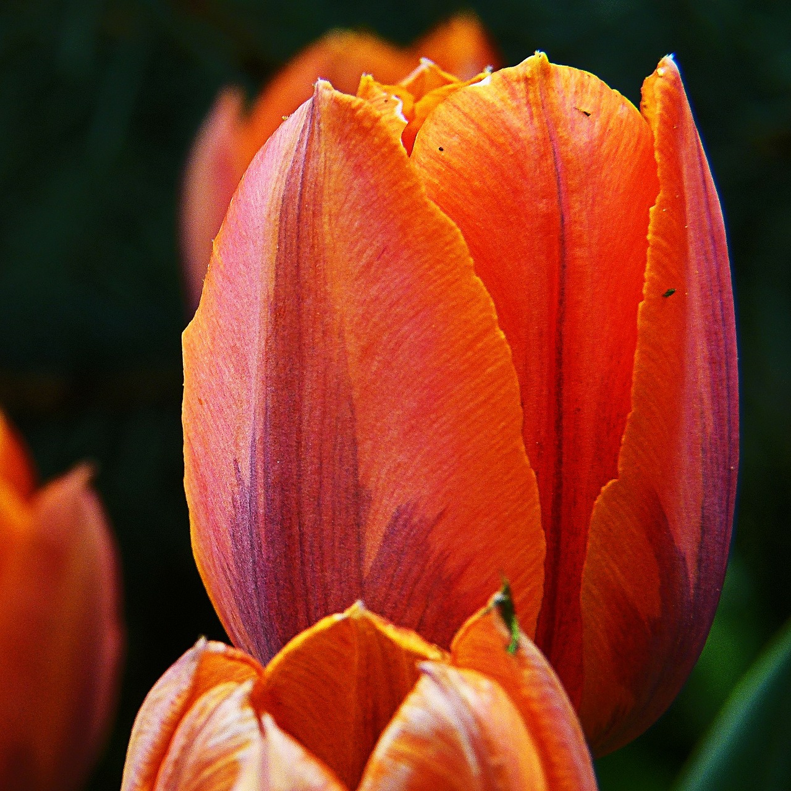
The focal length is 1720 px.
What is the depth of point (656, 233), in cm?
15.6
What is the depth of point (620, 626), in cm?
16.0
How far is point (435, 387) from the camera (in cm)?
15.4
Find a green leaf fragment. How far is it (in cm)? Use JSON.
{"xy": [508, 615], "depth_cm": 13.9}
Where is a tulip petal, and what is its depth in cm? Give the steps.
Location: (666, 452)
Edge pixels: (633, 736), (675, 67)
Size in the image = √((675 - 633)² + (736 - 67)²) = 670 px
Real size ≈ 6.2 cm
Distance = focal length × real size / size in the image = 1720 × 6.2 / 670 = 15.9 cm
